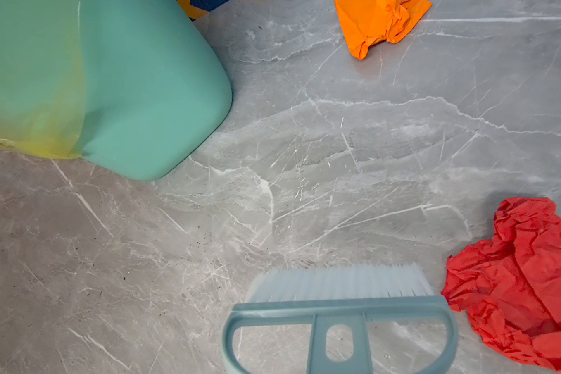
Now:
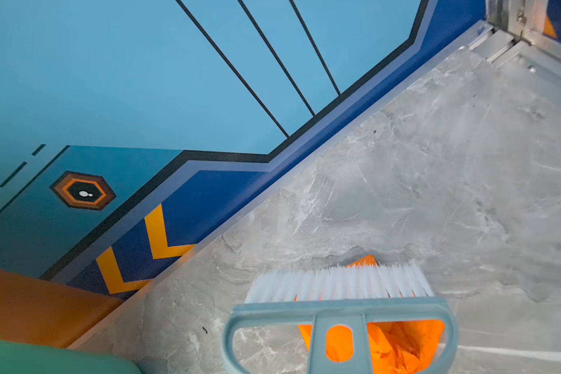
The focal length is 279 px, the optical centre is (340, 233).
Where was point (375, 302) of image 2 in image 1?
moved
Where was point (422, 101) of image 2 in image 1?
out of view
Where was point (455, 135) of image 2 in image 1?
out of view
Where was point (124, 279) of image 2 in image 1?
[191, 1]
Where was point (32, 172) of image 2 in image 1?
out of view
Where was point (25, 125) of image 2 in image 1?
out of view
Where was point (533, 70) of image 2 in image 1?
out of view
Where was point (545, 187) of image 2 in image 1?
out of view
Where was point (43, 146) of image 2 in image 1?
out of view
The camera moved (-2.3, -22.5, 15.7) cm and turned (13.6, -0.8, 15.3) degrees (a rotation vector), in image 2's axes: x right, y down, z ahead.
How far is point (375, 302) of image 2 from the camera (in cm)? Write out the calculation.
Same point in image 1: it moved, so can't triangulate
Depth by eye ≈ 12.2 cm
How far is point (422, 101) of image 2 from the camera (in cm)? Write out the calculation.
Same point in image 1: out of view, so can't triangulate
Depth by eye ≈ 27.6 cm
